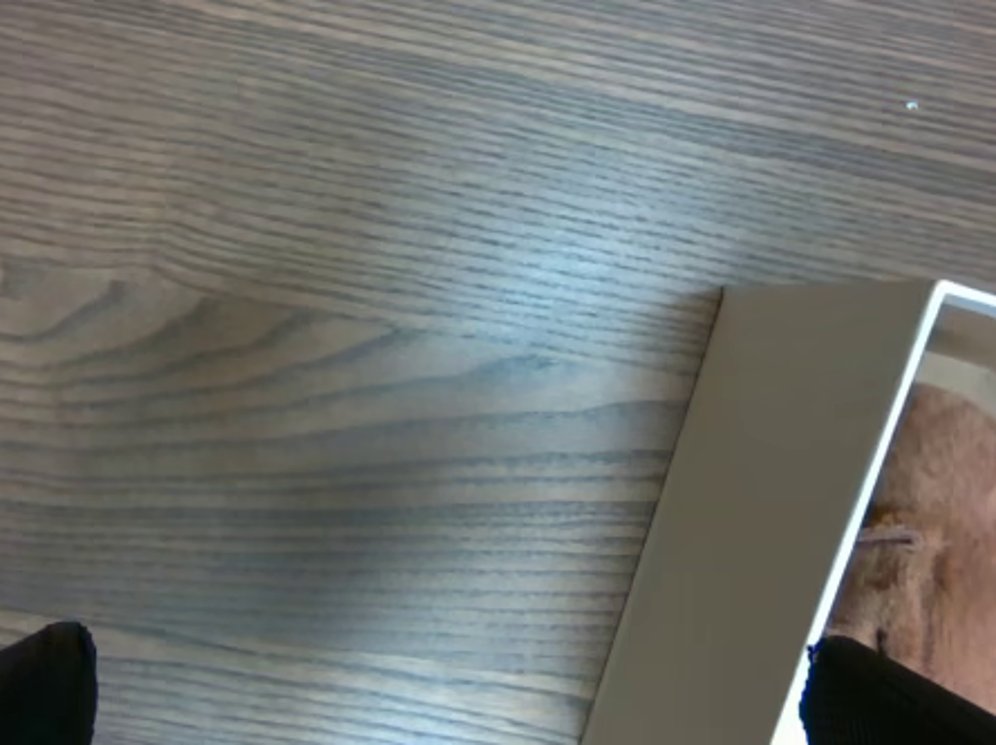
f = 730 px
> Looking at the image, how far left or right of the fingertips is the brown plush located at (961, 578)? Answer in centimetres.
12.0 centimetres to the right
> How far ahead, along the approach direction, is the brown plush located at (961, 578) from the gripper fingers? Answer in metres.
0.064 metres
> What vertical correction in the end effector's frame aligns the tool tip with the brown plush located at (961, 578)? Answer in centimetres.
3.9 centimetres down
